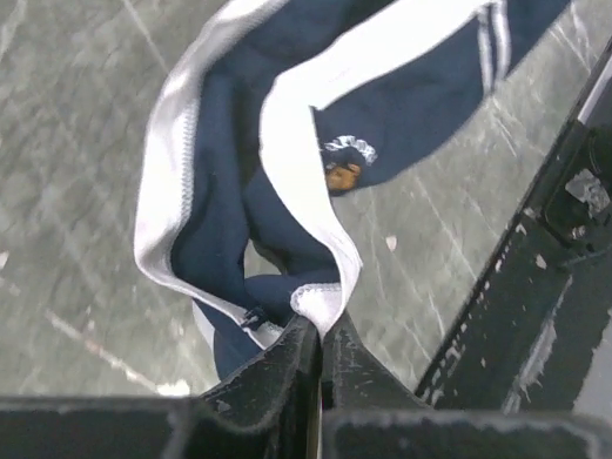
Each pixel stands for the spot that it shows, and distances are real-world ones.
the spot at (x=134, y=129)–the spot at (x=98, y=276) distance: 96 mm
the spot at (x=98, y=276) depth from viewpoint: 307 mm
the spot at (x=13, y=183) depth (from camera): 308 mm
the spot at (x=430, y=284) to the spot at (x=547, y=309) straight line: 107 mm
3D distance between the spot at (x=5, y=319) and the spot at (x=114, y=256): 65 mm
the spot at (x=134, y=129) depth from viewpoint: 335 mm
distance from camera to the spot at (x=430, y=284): 368 mm
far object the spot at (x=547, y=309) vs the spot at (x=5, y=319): the spot at (x=547, y=309)
